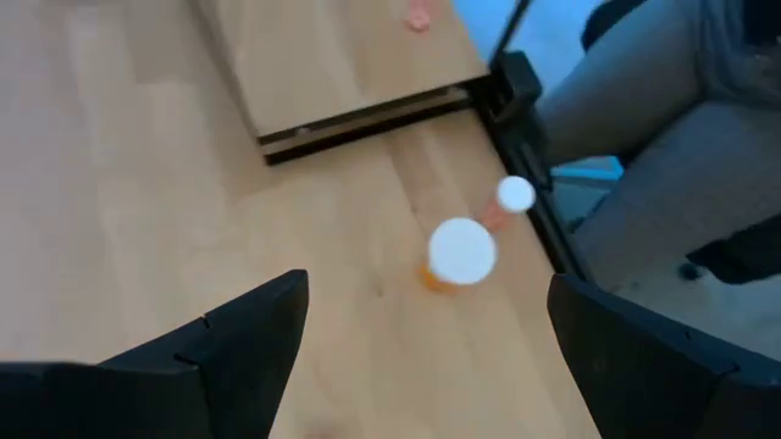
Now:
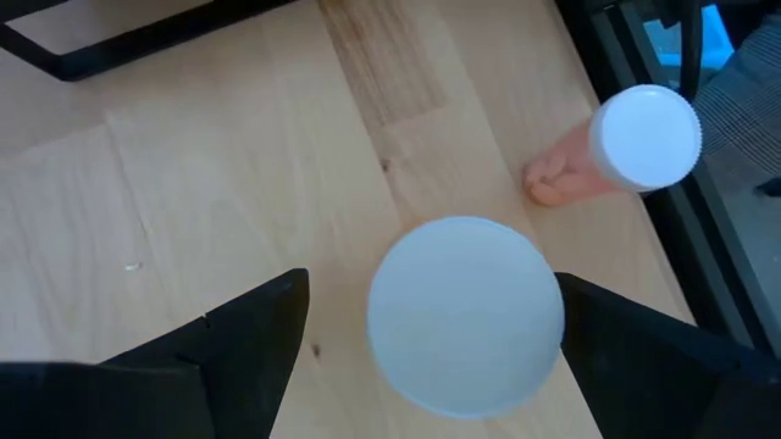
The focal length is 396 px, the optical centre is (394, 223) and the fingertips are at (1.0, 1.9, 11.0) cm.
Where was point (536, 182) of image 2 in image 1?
[483, 219]
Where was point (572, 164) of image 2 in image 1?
[496, 209]
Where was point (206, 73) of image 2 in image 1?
[331, 166]
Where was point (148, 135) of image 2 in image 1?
[301, 192]
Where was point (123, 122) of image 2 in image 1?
[290, 185]
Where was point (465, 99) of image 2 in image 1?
[451, 183]
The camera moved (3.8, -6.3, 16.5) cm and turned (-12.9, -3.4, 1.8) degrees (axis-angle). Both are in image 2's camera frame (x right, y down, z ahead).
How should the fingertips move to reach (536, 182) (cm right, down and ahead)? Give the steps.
Match in image 1: (483, 219)
Lens distortion: small
Without the rotation = (483, 219) rotated by (12.9, 3.4, -1.8) degrees = (510, 124)
Shift in y = 124 - 182 = -58 px
Pixels from centre = 124 - 223 = -99 px
Depth = (focal length * move down - pixels from centre * move ahead) / shift = (396 * (-6.3) - (-99) * 16.5) / (-58) = (-2494.8 - (-1633.5)) / (-58) = -861.3 / (-58) = 14.8 cm
Right of the camera = (x - centre x) * depth / focal length = (536 - 394) * 14.8 / 396 = 5.3 cm
Down from the camera = (y - centre y) * depth / focal length = (182 - 223) * 14.8 / 396 = -1.5 cm
From the fingertips = (right, down, depth) - fingertips = (5.3, -1.5, 14.8) - (1.0, 1.9, 11.0) = (4.3, -3.4, 3.8) cm
Would closing now pinch that exact spot? no
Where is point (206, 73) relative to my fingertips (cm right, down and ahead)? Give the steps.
Match in image 1: (331, 166)
Lens distortion: small
Without the rotation = (331, 166) rotated by (12.9, 3.4, -1.8) degrees = (349, 73)
Shift in x = 349 - 206 = 143 px
Pixels from centre = 349 - 394 = -45 px
Depth = (focal length * move right - pixels from centre * move ahead) / shift = (396 * 3.8 - (-45) * 16.5) / 143 = (1504.8 - (-742.5)) / 143 = 2247.3 / 143 = 15.7 cm
Right of the camera = (x - centre x) * depth / focal length = (206 - 394) * 15.7 / 396 = -7.5 cm
Down from the camera = (y - centre y) * depth / focal length = (73 - 223) * 15.7 / 396 = -5.9 cm
From the fingertips = (right, down, depth) - fingertips = (-7.5, -5.9, 15.7) - (1.0, 1.9, 11.0) = (-8.5, -7.8, 4.7) cm
Would closing now pinch that exact spot? no
